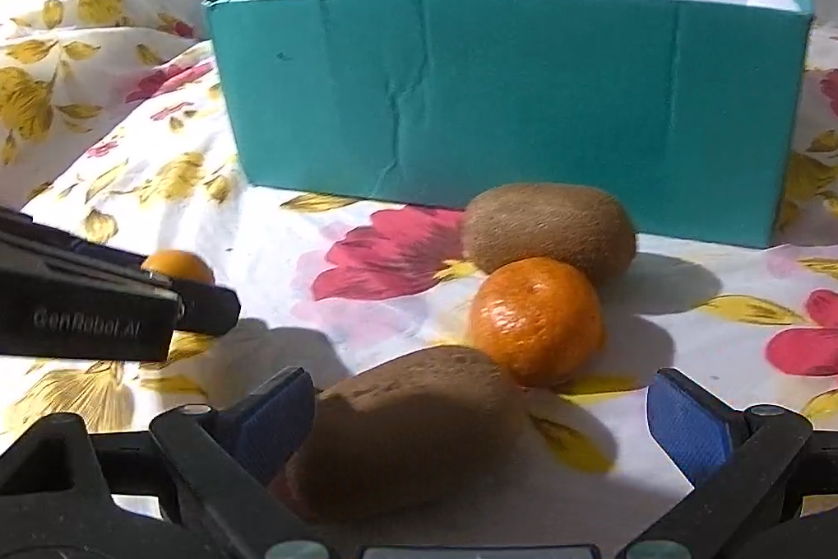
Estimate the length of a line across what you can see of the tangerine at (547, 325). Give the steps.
Real span ≈ 4.4 cm
Endpoints: (488, 277), (589, 359)
Apparent span = √((589 − 488)² + (359 − 277)²) = 130 px
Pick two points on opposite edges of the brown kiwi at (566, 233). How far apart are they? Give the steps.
Real span ≈ 6.6 cm
Endpoints: (462, 221), (636, 241)
Apparent span = √((636 − 462)² + (241 − 221)²) = 175 px
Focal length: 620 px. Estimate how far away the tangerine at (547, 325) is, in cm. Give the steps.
Distance = focal length × real span ÷ apparent span = 620 × 4.4 ÷ 130 = 21.0 cm
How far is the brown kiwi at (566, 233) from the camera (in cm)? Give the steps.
Distance = focal length × real span ÷ apparent span = 620 × 6.6 ÷ 175 = 23.4 cm
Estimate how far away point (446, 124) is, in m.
0.271
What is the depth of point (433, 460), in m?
0.154
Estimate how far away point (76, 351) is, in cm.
11.5
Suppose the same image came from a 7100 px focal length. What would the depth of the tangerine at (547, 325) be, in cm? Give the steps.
Distance = focal length × real span ÷ apparent span = 7100 × 4.4 ÷ 130 = 240.3 cm
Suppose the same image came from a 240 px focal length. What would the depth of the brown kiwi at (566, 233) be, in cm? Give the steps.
Distance = focal length × real span ÷ apparent span = 240 × 6.6 ÷ 175 = 9.1 cm
